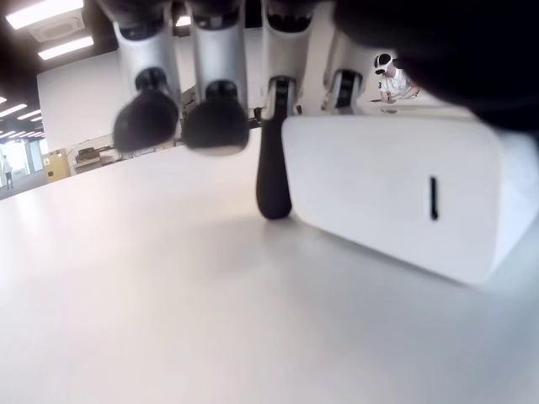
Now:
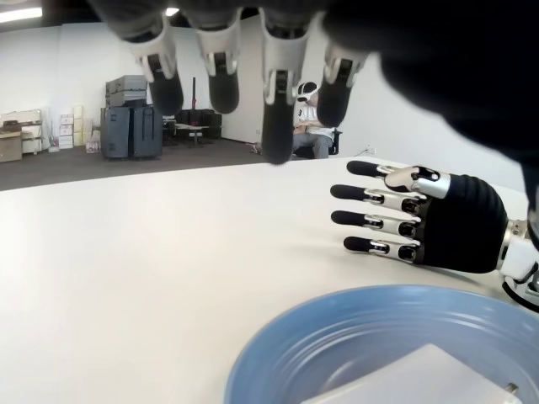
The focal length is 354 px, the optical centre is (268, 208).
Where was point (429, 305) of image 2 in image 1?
out of view
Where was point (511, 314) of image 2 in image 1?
out of view
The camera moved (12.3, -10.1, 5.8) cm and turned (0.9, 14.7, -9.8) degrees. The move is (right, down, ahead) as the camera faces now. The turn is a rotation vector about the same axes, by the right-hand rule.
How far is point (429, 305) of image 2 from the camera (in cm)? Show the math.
Same point in image 1: out of view, so can't triangulate
Depth ≈ 17.0 cm
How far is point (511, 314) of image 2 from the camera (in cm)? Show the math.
Same point in image 1: out of view, so can't triangulate
Depth ≈ 14.3 cm
